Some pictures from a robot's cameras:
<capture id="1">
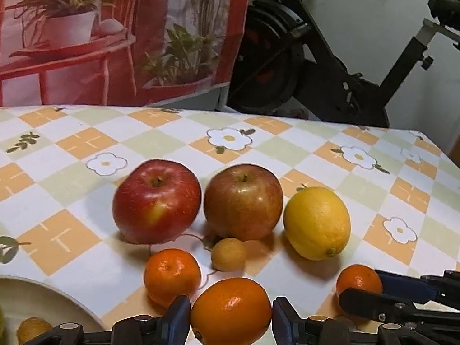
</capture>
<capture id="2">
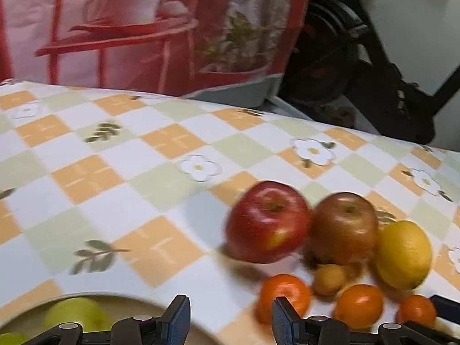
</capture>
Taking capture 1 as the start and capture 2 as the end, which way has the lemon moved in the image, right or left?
right
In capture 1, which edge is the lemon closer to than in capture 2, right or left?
left
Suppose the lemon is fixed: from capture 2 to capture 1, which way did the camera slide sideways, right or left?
right
